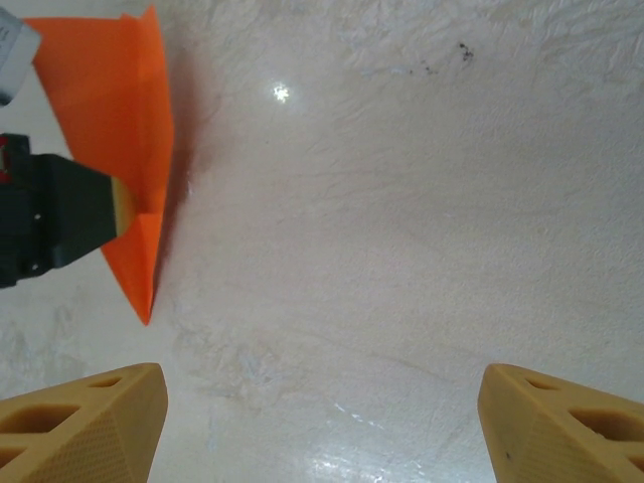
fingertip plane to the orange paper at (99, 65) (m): 0.191
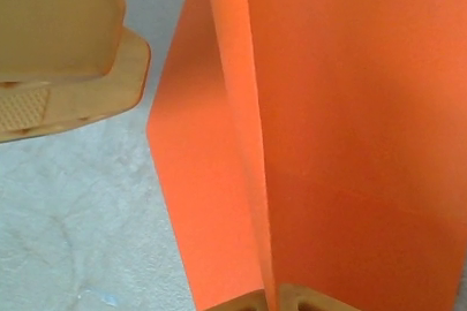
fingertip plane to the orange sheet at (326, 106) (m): 0.032
